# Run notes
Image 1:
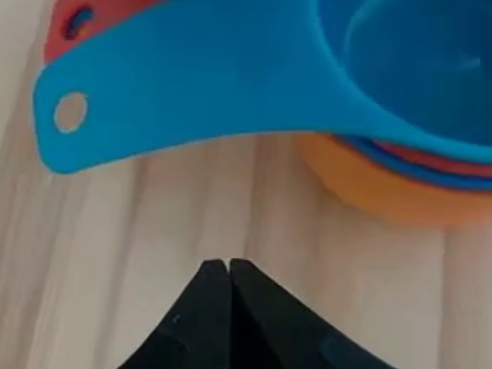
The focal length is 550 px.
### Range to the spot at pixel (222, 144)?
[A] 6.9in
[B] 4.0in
A

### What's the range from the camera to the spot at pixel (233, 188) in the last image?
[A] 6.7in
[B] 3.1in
A

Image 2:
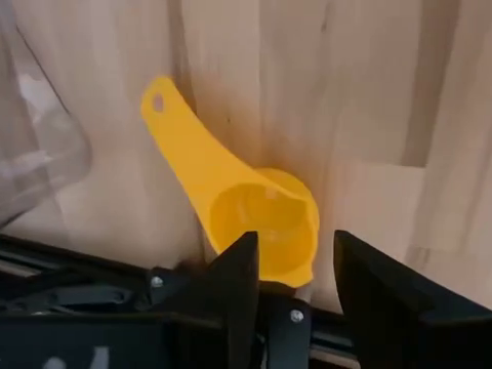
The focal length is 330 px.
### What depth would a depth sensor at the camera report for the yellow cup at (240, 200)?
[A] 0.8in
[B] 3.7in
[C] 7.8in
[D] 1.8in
C

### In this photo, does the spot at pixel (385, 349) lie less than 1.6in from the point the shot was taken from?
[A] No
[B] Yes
A

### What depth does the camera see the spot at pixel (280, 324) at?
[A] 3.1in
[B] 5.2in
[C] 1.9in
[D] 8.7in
D

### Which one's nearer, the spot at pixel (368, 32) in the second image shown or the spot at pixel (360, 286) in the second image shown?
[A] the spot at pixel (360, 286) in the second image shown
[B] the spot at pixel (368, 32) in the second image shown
A

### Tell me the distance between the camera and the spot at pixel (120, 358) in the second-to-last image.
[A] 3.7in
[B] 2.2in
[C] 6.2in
C

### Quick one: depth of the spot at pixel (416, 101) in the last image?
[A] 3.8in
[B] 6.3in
B

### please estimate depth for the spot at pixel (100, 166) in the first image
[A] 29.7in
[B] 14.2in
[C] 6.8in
C

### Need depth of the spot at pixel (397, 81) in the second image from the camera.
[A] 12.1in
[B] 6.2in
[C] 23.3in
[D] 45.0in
B

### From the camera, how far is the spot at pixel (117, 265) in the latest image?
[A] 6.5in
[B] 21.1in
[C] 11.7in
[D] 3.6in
C

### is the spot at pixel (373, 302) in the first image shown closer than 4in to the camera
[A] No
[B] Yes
A

